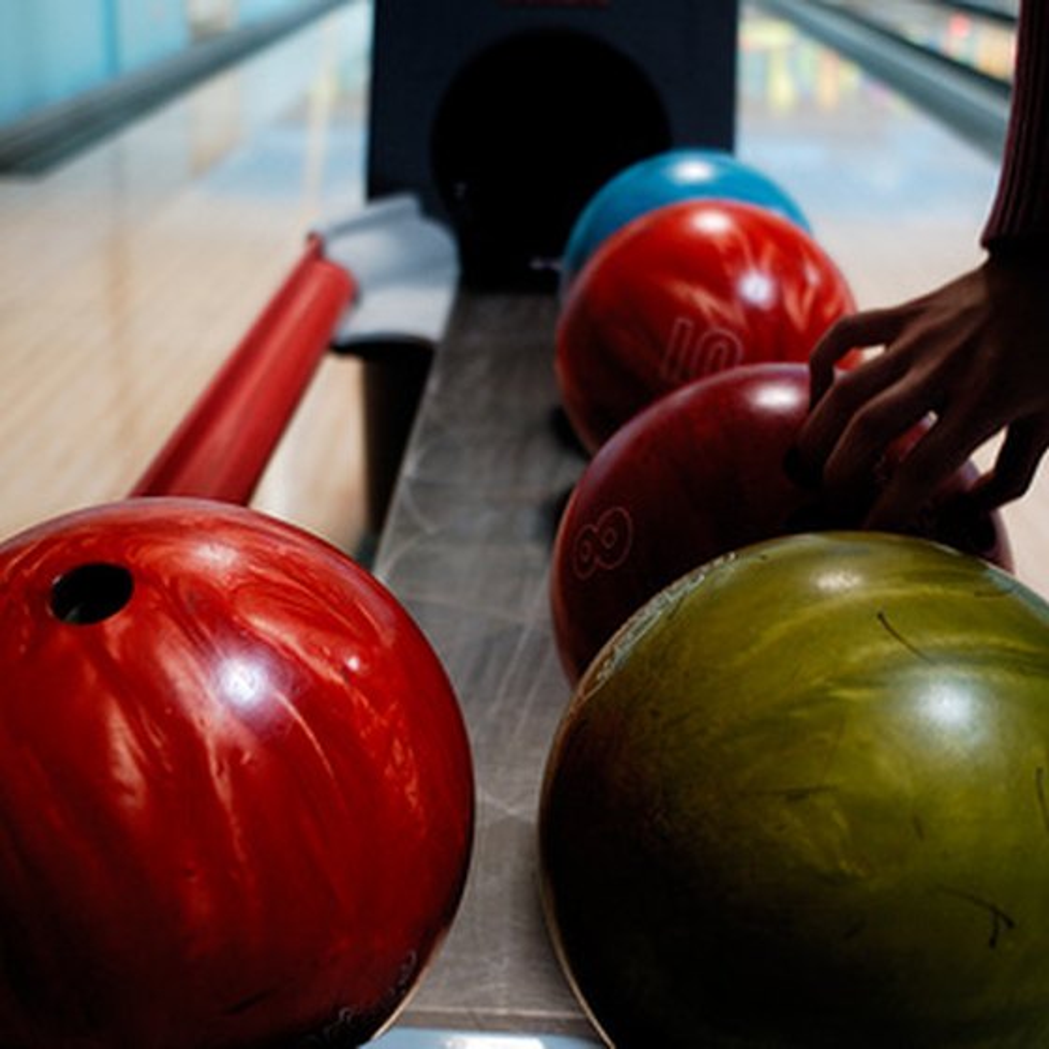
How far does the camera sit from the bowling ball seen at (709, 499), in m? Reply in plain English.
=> The distance from the camera to the bowling ball seen at (709, 499) is 1.38 metres.
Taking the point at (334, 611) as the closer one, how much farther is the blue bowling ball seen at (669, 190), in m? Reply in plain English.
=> Along the optical axis, the blue bowling ball seen at (669, 190) is offset behind the point at (334, 611) by 0.77 metres.
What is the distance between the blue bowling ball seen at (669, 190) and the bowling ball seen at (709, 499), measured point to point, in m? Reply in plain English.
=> The actual distance between the blue bowling ball seen at (669, 190) and the bowling ball seen at (709, 499) is close to 0.61 metres.
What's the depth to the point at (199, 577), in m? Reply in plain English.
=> The estimated depth of the point at (199, 577) from the camera is 1.15 metres.
